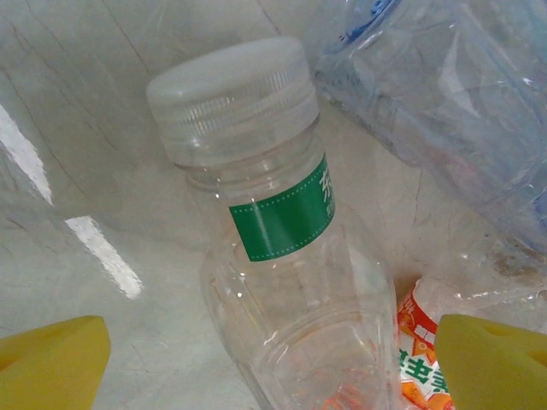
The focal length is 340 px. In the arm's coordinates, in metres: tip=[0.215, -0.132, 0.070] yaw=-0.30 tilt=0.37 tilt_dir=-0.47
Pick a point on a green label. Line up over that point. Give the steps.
Green label: at (276, 225)
Spot straight below the gripper: (222, 230)
Offset right in the image ≈ 0.003 m
Offset up in the image ≈ 0.031 m
Image right, in the arm's axes = (cos(yaw), sin(yaw)) = (cos(-0.30), sin(-0.30)) = (0.955, -0.296)
Image up, in the arm's axes = (-sin(yaw), cos(yaw)) = (0.296, 0.955)
Move = offset right * image right + offset up * image up = 0.003 * (0.955, -0.296) + 0.031 * (0.296, 0.955) = (0.012, 0.029) m
Goal = tip + move = (0.215, -0.132) + (0.012, 0.029) = (0.227, -0.103) m
Length of the move = sqrt(0.012^2 + 0.029^2) = 0.031 m
Lined up before moving (within 0.02 m)? 0.031 >= 0.02, so no
